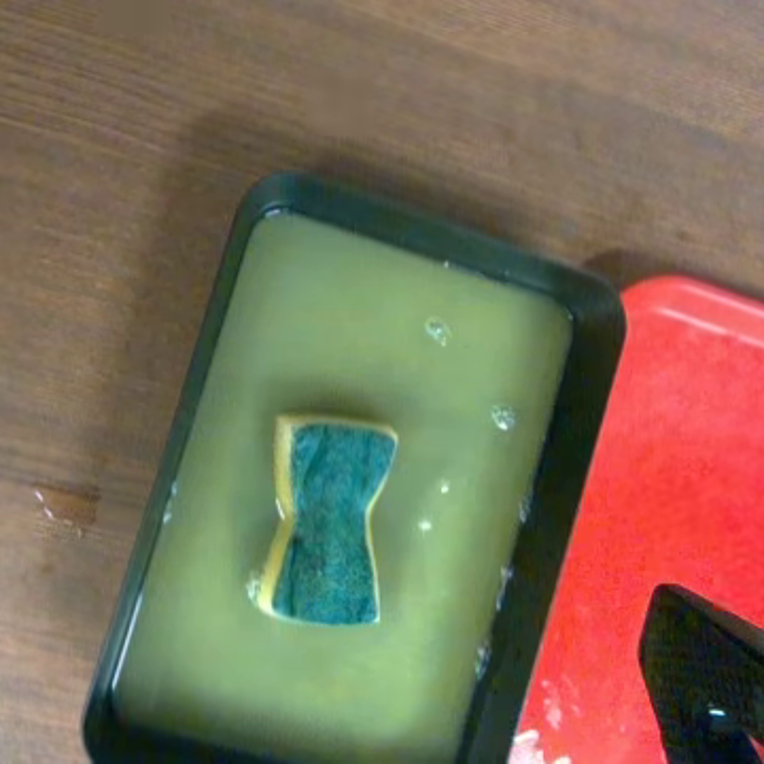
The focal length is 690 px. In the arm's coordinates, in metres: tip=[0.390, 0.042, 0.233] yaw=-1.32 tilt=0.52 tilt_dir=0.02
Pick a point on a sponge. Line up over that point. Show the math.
Sponge: at (332, 453)
Spot straight below the gripper: (243, 476)
Gap right in the picture ≈ 0.039 m
Gap up in the picture ≈ 0.014 m
Picture right, in the arm's axes = (cos(yaw), sin(yaw)) = (cos(-1.32), sin(-1.32)) = (0.248, -0.969)
Picture up, in the arm's axes = (-sin(yaw), cos(yaw)) = (0.969, 0.248)
Move = gap right × picture right + gap up × picture up = 0.039 × (0.248, -0.969) + 0.014 × (0.969, 0.248) = (0.023, -0.034) m
New position = tip + move = (0.390, 0.042) + (0.023, -0.034) = (0.413, 0.008) m
Length of the move = √(0.023² + (-0.034)²) = 0.041 m
Lined up before the move (within 0.02 m)? 0.041 ≥ 0.02, so no
